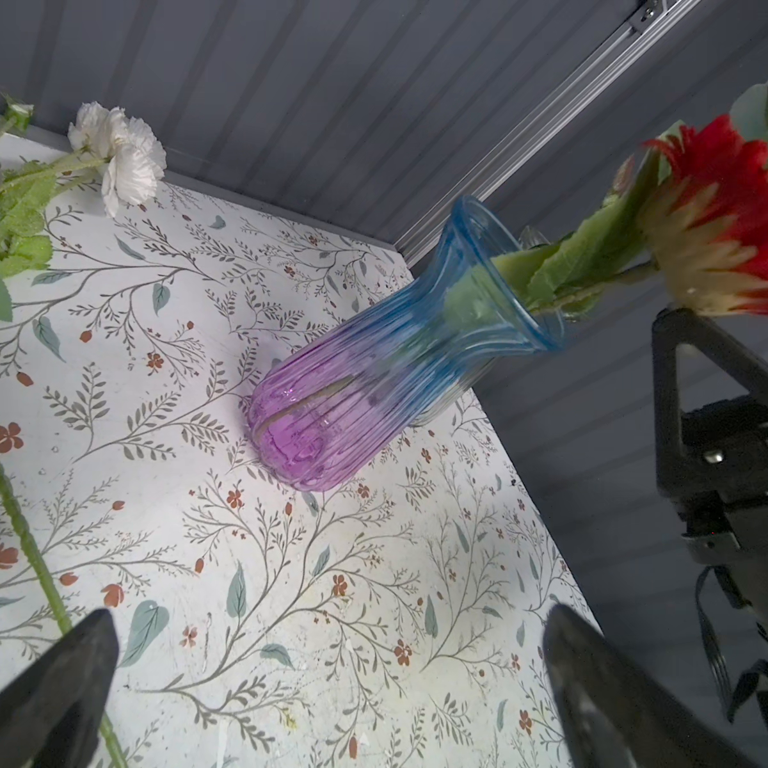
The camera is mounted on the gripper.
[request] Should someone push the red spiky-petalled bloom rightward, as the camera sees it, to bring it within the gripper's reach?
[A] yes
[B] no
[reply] [B]
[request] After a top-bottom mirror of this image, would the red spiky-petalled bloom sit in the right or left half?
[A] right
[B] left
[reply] [A]
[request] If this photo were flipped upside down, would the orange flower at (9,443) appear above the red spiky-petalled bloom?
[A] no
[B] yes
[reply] [B]
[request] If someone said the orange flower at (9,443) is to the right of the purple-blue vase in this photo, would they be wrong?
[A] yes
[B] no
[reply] [A]
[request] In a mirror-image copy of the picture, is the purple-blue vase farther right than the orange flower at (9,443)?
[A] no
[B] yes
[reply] [A]
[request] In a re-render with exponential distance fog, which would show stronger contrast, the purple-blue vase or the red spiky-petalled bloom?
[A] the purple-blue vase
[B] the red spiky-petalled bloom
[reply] [B]
